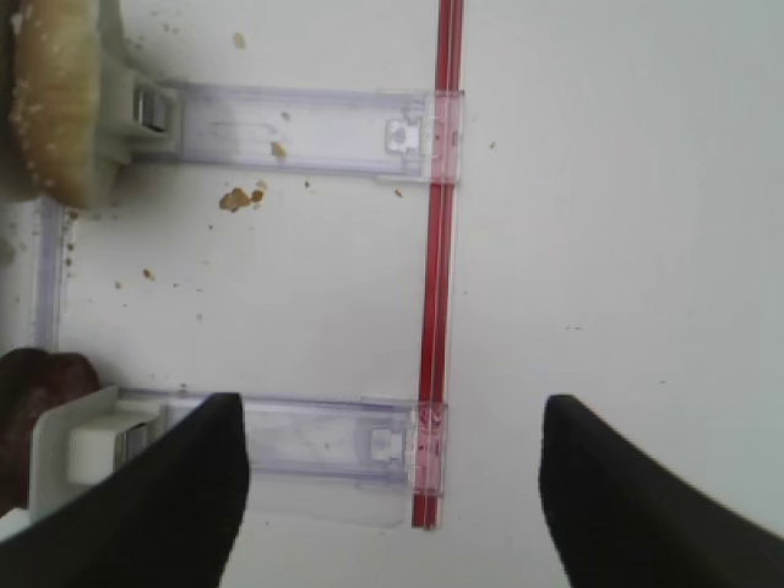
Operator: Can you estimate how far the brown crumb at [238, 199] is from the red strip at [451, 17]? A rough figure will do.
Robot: 0.12 m
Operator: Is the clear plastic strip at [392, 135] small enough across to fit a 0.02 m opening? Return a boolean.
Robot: false
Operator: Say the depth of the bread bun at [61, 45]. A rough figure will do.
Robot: 0.17 m
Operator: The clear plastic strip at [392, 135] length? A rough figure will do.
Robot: 0.12 m
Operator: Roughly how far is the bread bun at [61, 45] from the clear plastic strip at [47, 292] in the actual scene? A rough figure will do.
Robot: 0.12 m
